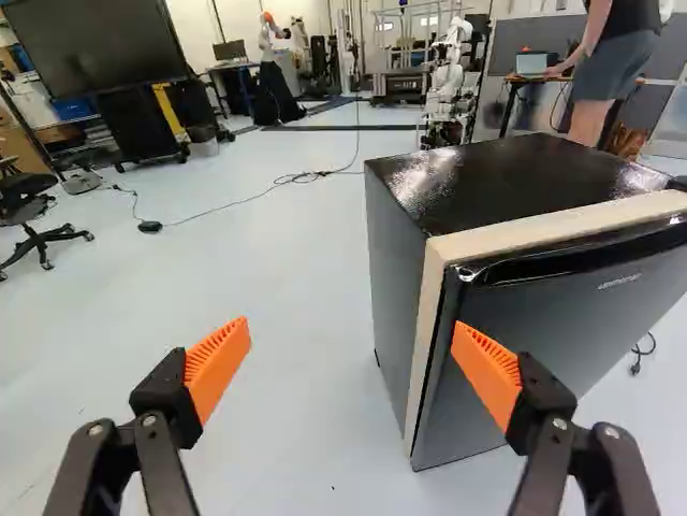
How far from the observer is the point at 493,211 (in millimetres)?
371

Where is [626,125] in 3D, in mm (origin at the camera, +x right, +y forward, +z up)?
(2765, 2517, 1485)

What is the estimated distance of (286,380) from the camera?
1011mm

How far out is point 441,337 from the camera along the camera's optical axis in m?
0.36

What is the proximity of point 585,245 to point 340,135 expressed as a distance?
4.23 meters

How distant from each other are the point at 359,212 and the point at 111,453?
2.01 meters

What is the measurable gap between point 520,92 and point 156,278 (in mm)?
3821

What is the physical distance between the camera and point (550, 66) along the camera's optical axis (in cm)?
215.8

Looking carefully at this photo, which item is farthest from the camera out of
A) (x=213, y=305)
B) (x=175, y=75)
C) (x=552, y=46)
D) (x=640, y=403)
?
(x=175, y=75)

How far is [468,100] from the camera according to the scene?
2.53m

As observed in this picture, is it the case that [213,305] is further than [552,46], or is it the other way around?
[552,46]

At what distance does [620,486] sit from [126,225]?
119.15 inches

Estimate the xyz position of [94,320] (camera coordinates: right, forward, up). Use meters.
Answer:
(-1.398, 1.338, -0.270)

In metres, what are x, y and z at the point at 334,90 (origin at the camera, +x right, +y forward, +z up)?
(-0.548, 6.561, 4.631)

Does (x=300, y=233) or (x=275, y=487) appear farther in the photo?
(x=300, y=233)

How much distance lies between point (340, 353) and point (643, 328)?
0.90 m

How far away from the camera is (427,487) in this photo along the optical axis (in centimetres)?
72.7

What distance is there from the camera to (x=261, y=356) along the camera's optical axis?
1.10 m

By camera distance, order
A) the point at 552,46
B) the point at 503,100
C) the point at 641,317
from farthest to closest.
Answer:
the point at 503,100
the point at 552,46
the point at 641,317

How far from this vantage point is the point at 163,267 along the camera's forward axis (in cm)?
166.6

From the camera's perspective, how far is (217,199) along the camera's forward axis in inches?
96.64

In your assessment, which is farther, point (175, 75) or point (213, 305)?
point (175, 75)

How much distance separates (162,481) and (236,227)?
7.044 feet
